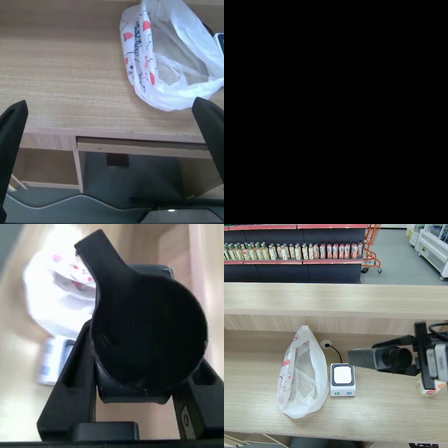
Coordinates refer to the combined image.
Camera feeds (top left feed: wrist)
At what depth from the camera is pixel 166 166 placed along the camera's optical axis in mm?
1086

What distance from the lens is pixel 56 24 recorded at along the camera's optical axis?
567 mm

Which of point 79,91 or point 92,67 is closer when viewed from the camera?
point 79,91

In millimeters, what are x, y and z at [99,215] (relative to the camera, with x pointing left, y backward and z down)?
(57, -922, 449)

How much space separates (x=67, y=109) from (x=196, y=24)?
340 mm

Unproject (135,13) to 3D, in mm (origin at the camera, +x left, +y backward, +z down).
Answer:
(-56, -540, -243)

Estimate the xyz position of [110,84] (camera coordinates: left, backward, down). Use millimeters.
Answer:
(5, -469, -59)

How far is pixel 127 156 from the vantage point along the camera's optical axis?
1096 millimetres

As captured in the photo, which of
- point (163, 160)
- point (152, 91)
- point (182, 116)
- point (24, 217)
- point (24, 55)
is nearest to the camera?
point (152, 91)

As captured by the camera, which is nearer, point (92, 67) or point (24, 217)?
point (92, 67)

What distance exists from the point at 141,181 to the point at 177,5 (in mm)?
770

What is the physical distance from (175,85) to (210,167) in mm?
555

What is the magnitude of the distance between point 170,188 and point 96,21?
2.653ft

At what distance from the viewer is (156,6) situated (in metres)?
0.559

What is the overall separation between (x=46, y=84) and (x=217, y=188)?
711 mm

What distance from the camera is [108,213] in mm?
930

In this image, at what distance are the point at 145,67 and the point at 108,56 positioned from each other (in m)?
0.127

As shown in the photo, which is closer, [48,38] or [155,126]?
[155,126]

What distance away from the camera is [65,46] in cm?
52.3

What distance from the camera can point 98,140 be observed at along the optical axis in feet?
1.577

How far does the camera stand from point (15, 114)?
108mm

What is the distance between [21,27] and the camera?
1.793 feet

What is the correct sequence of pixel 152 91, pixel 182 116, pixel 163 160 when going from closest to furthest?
pixel 152 91, pixel 182 116, pixel 163 160
